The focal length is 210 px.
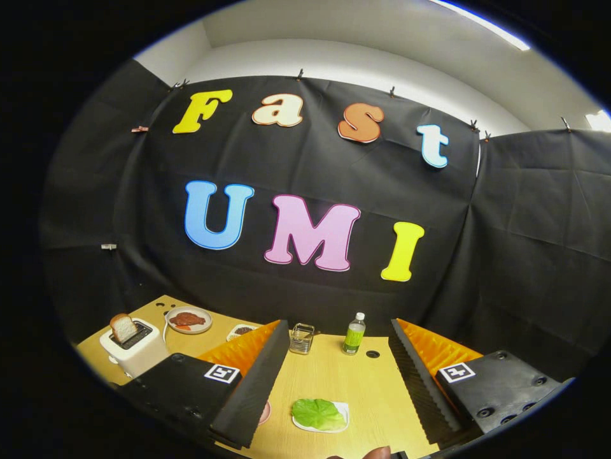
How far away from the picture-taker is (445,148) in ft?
2.634

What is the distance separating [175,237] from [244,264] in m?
0.379

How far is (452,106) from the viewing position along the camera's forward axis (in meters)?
0.867

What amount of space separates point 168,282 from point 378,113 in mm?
1411

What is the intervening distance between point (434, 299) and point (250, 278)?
2.894 ft

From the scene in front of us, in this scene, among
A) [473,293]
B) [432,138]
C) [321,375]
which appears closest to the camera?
[321,375]

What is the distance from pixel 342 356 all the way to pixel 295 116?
1161 mm

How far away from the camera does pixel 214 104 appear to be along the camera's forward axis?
0.826 meters

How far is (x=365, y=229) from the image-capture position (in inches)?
32.42

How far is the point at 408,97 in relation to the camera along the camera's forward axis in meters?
0.879

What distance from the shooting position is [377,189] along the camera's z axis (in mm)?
817

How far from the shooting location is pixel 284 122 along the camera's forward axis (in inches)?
32.81

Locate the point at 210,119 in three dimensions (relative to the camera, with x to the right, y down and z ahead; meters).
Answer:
(-0.501, -0.618, 0.826)

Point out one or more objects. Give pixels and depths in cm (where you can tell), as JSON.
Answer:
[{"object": "white toaster", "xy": [133, 349]}, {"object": "leafy greens", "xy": [317, 413]}, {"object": "small clear holder", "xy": [301, 338]}, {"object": "smaller dish", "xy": [242, 330]}, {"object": "green bottle", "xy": [354, 333], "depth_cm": 61.6}, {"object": "small white tray", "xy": [343, 408]}]

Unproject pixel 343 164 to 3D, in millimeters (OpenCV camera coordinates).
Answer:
(148, -313, 821)

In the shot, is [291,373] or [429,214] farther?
[429,214]

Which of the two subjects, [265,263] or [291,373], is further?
[265,263]

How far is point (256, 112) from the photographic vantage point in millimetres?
832
